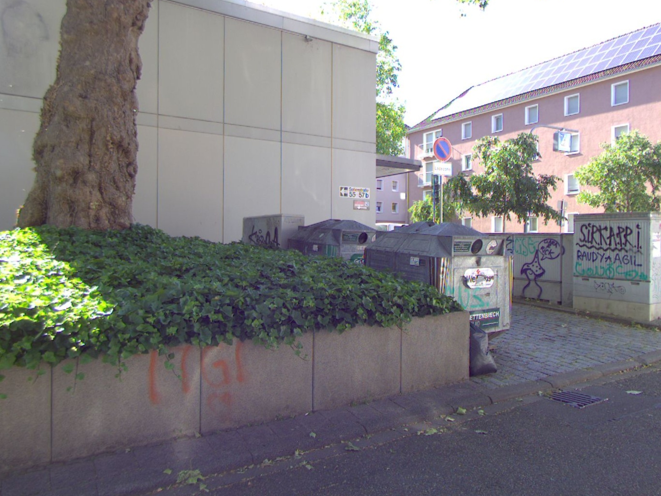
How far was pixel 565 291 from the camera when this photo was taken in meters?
10.1

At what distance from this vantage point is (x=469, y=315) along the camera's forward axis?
20.1ft

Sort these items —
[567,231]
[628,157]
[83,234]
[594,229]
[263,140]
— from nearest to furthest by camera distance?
1. [83,234]
2. [594,229]
3. [567,231]
4. [263,140]
5. [628,157]

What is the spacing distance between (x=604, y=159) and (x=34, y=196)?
2490cm

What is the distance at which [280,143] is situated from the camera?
13.2m

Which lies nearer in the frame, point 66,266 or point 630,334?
point 66,266

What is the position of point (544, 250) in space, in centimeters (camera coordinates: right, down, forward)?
(460, 5, 1036)

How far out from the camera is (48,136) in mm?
6188

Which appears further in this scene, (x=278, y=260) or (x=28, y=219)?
(x=28, y=219)

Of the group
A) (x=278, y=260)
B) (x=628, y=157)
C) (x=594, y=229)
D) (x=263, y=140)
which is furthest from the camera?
(x=628, y=157)

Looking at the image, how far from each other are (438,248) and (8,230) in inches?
214

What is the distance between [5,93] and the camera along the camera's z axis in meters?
9.74

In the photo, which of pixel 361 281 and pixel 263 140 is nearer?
pixel 361 281

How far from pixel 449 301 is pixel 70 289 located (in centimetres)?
367

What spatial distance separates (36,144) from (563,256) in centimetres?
970

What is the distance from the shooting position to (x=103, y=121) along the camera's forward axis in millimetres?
6364

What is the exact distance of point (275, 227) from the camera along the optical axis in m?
9.17

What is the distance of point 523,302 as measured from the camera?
10223 millimetres

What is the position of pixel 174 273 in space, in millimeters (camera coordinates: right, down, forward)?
(-1607, 253, 4896)

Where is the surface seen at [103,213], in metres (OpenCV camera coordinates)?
(-3.16, -0.46, 6.59)

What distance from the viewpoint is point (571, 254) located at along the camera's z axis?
972 cm

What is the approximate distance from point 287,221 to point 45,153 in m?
4.27

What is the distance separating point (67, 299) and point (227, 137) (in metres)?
9.49
